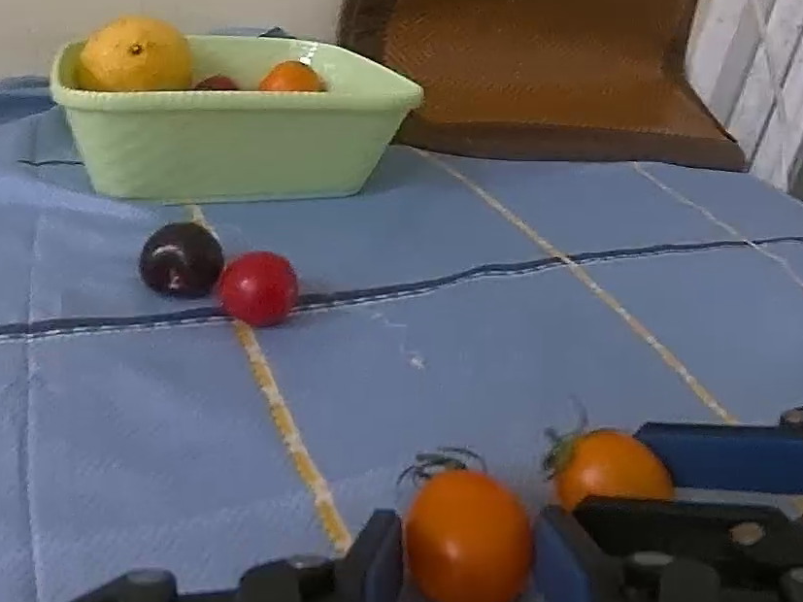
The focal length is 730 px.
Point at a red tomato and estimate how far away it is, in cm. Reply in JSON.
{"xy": [259, 287], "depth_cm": 22.2}
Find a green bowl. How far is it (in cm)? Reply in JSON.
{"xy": [228, 147], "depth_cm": 27.9}
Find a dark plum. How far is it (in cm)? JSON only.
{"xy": [182, 258], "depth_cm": 22.5}
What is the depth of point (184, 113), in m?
0.257
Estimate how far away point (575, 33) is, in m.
0.572
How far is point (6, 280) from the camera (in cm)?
21.6
